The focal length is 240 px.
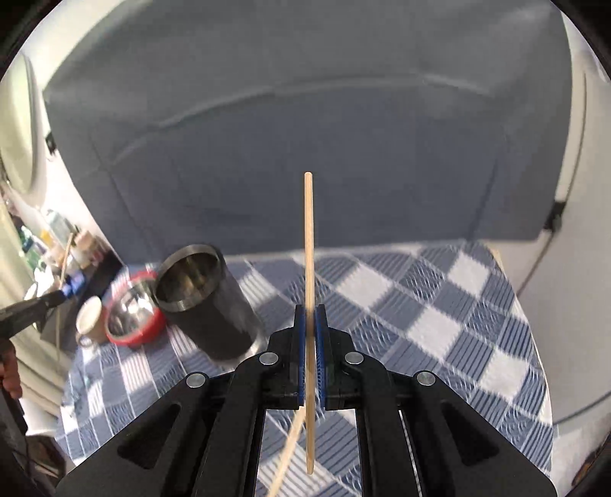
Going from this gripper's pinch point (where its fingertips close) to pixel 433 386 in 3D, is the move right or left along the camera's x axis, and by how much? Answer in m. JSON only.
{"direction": "right", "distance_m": 0.043}

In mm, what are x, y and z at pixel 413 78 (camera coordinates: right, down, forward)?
(149, -241, 230)

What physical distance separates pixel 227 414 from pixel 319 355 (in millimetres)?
43

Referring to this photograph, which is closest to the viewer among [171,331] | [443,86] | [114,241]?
[443,86]

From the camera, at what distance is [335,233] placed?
1.455 ft

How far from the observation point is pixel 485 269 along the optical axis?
14.40 inches

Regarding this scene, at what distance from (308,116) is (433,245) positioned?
1.123 ft

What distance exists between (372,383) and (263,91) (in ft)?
1.13

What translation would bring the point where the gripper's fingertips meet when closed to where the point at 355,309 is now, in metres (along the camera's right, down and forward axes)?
(0.083, 0.054, 0.247)

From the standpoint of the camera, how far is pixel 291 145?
325 mm

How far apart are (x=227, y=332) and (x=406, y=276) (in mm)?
313

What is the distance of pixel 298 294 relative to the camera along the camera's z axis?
417 millimetres

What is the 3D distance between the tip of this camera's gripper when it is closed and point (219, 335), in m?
0.20

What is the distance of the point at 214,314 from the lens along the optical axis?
0.826 feet

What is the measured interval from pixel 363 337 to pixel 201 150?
395 mm

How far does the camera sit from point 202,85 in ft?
0.84

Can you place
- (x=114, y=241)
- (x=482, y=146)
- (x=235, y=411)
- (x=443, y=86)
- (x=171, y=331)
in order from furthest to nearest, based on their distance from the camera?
(x=114, y=241) > (x=171, y=331) > (x=482, y=146) > (x=443, y=86) > (x=235, y=411)

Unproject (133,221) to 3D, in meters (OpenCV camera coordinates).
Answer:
(-0.411, -0.079, 0.454)

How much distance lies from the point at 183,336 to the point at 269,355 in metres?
0.39

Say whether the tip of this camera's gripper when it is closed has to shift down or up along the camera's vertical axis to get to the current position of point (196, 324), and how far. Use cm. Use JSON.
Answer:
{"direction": "down", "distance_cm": 4.5}

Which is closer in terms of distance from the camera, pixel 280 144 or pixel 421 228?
pixel 280 144

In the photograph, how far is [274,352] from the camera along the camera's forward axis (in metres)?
0.08

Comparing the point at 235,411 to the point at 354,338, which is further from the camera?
the point at 354,338

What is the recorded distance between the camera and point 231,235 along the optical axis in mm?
464

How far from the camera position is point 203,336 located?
10.49 inches

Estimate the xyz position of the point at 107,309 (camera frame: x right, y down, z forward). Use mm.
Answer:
(-458, 128, 391)

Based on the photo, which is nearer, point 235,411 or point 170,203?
point 235,411
